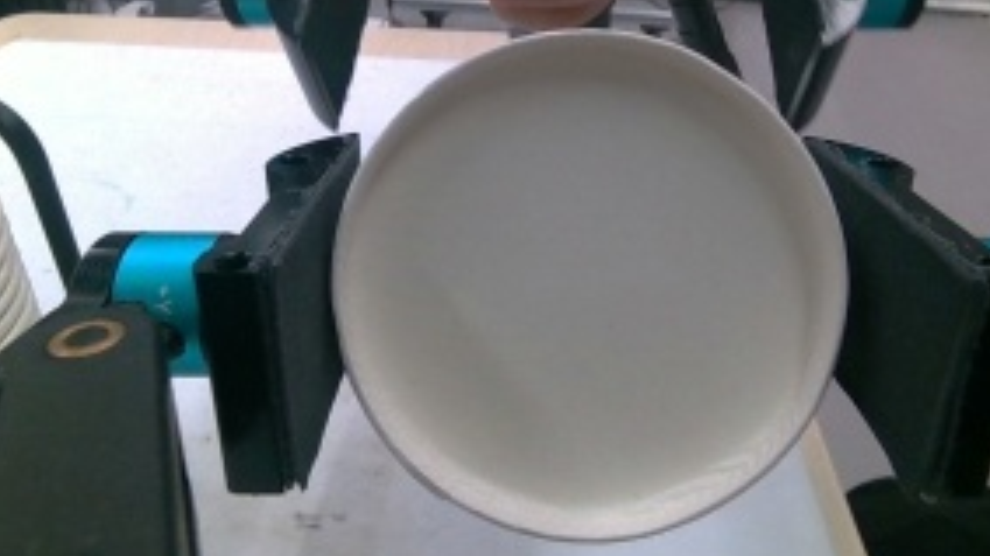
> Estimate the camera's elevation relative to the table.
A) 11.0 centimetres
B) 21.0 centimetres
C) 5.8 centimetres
B)
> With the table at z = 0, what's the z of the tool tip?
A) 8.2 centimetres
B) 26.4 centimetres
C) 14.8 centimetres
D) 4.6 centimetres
C)
